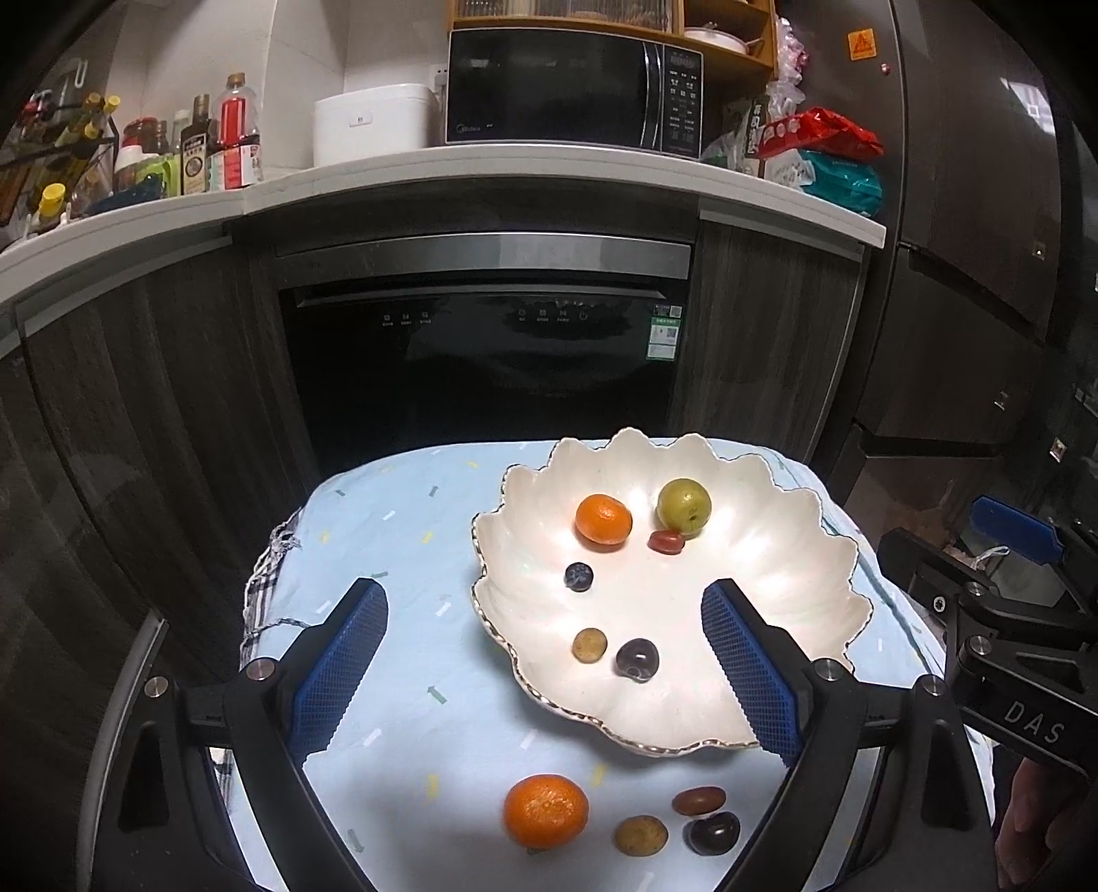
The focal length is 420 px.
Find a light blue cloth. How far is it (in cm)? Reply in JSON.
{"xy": [436, 735], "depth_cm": 21.4}
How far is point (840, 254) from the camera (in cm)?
47.9
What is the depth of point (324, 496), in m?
0.385
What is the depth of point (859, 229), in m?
0.425
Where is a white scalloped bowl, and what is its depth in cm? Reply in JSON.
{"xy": [764, 537], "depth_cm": 32.9}
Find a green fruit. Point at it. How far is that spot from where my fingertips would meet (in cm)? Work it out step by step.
Where the fingertips would meet: at (542, 576), depth ~ 13.1 cm
Green fruit: at (684, 506), depth ~ 33.3 cm
Ahead = object depth - fingertip depth = 33.3 - 13.1 = 20.2 cm
Right of the fingertips ~ 11.7 cm
Down from the fingertips ~ -0.2 cm
Total distance = sqrt(ahead**2 + right**2 + down**2) = sqrt(20.2**2 + 11.7**2 + (-0.2)**2) = 23.3 cm
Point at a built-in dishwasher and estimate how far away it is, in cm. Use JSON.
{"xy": [417, 342], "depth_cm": 55.7}
